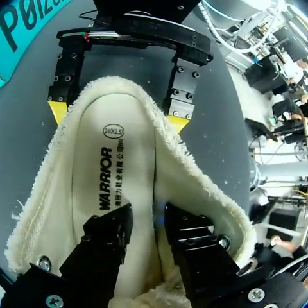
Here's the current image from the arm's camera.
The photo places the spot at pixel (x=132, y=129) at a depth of 101 millimeters.
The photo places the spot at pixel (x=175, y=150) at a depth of 87 millimeters.
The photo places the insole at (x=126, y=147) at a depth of 102 millimeters.
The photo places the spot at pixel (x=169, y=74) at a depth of 158 millimeters.
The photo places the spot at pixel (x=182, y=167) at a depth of 84 millimeters.
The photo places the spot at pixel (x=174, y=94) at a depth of 98 millimeters.
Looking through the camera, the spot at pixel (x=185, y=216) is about 81 millimeters away.
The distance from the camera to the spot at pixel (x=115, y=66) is 136 millimeters.
